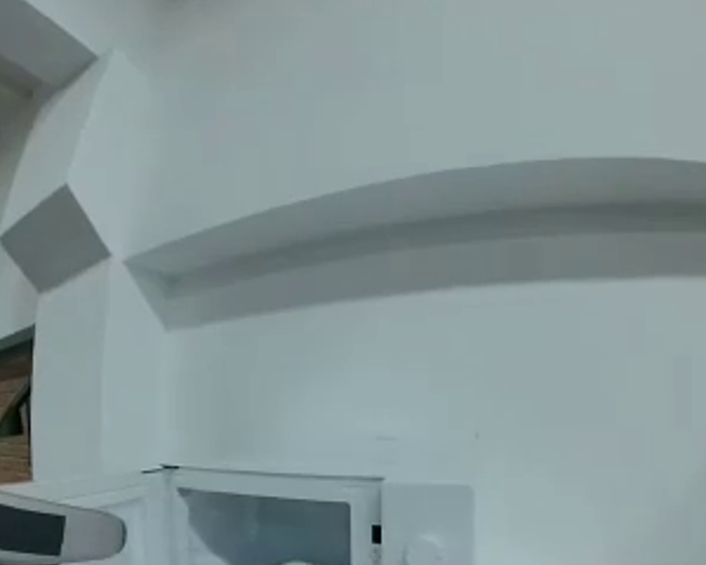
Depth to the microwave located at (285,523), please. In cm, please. Roughly 57.5 centimeters
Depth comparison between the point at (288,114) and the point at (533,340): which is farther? The point at (288,114)
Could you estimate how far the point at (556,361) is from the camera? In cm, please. Roughly 56.6 centimeters
